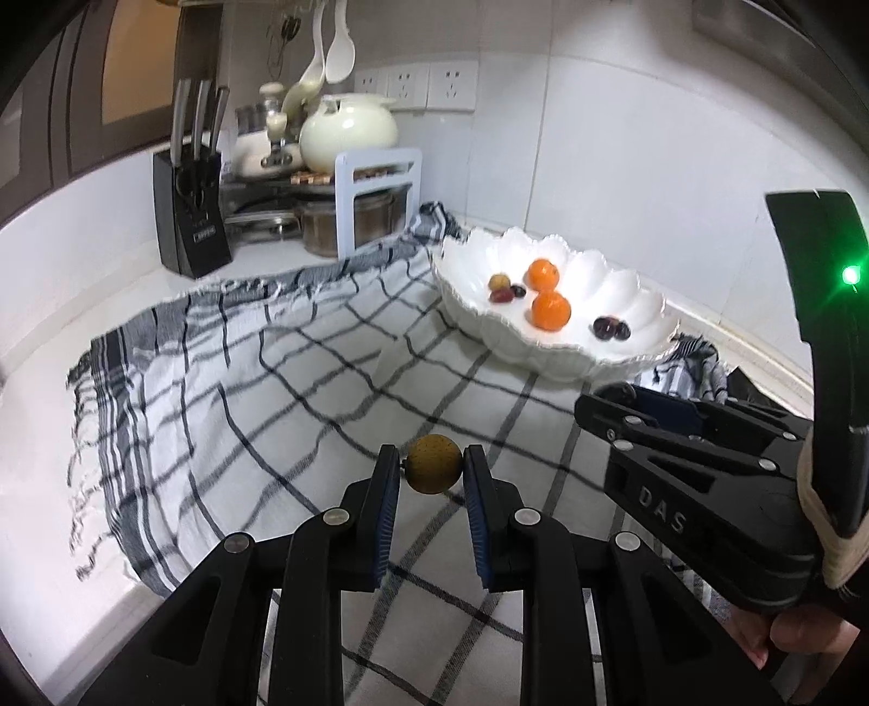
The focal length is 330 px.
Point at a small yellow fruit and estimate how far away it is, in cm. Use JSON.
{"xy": [433, 464], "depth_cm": 11.5}
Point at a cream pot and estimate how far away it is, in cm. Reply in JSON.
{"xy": [354, 121], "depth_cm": 36.7}
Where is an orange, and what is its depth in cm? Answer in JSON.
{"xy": [550, 310], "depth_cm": 33.1}
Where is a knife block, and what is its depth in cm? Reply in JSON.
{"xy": [191, 236], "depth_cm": 39.1}
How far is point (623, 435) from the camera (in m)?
0.112
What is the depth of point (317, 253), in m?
0.492
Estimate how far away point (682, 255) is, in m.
0.348
